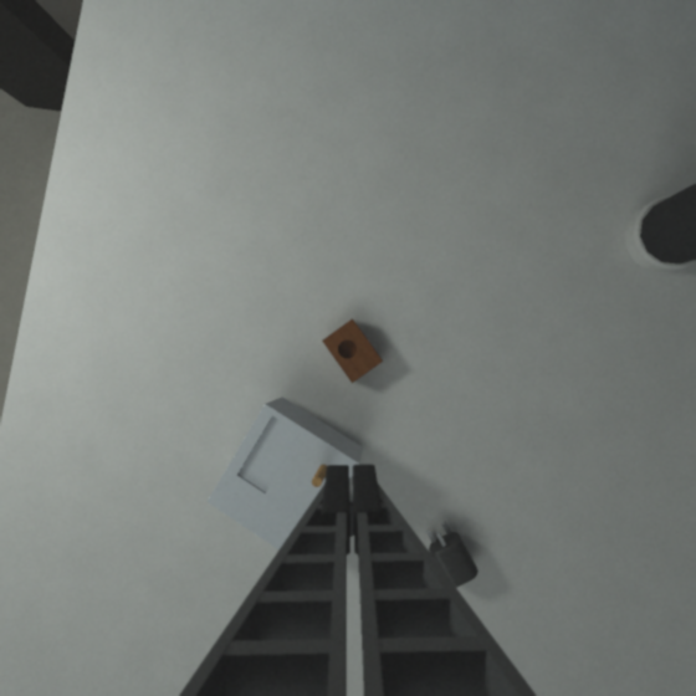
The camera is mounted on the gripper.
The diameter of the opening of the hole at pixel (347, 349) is 2.4 cm.
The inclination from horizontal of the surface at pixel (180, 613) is 0°.
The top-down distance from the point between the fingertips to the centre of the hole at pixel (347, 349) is 6.3 cm.
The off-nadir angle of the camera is 5°.
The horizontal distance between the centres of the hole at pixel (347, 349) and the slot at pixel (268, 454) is 14.9 cm.
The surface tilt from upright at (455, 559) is 89°.
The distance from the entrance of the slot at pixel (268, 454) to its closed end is 0.5 cm.
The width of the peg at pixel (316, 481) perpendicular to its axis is 1.1 cm.
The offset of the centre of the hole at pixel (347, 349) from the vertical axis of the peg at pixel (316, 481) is 13.8 cm.
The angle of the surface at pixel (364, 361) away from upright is 90°.
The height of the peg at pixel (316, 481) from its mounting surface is 4.5 cm.
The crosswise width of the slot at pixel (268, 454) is 3.9 cm.
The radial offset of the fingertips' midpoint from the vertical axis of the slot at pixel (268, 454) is 13.5 cm.
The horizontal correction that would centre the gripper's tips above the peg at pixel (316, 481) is 9.8 cm.
